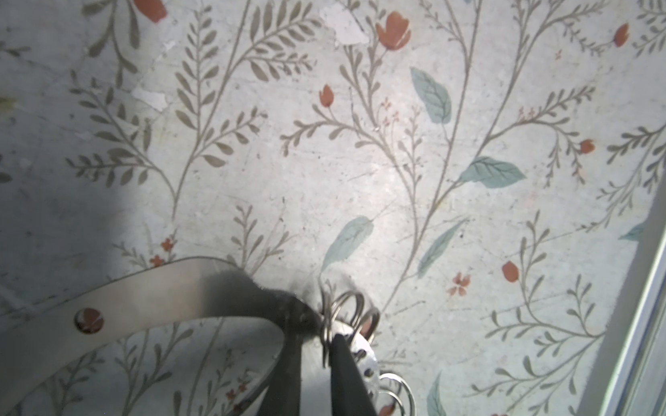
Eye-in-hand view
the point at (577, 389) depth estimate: 15.6 cm
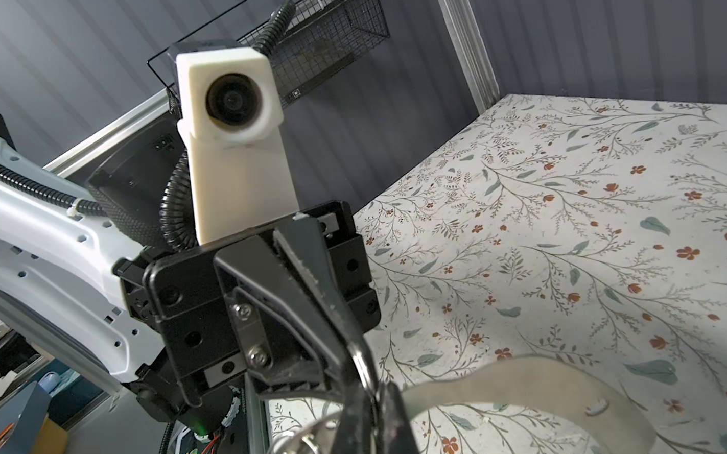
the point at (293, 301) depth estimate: 12.2 cm
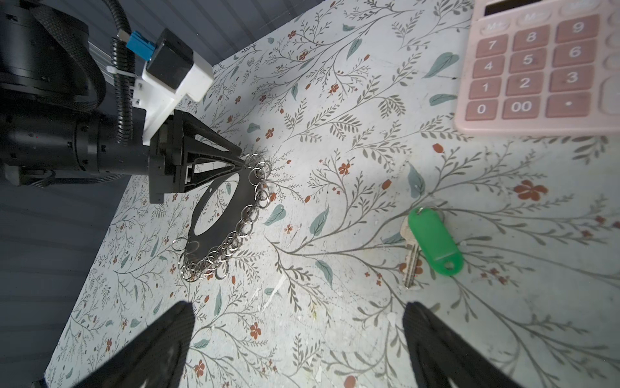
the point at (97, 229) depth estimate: 59.6 cm
